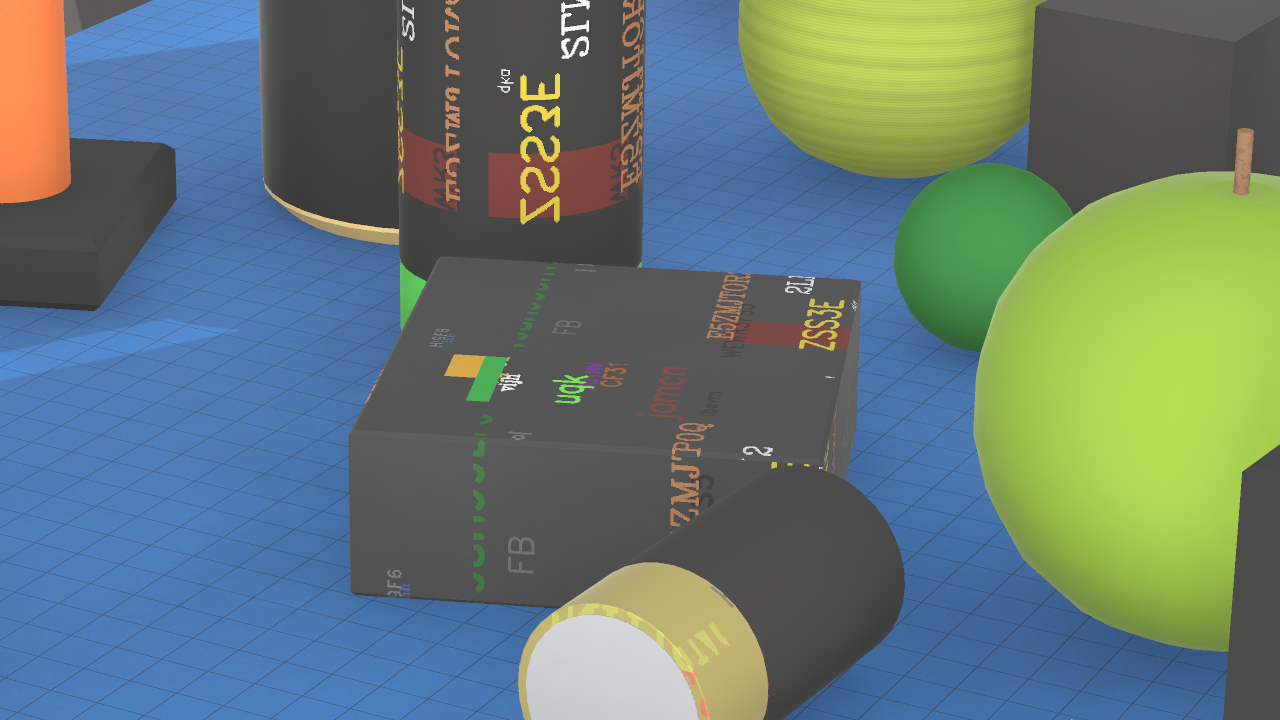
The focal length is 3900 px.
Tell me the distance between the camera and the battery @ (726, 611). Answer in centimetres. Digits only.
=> 57.0
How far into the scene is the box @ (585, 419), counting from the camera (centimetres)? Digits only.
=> 63.6
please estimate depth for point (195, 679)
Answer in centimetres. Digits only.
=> 61.2
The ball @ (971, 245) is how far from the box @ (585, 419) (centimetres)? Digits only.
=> 11.8
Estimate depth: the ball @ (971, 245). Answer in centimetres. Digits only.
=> 72.6
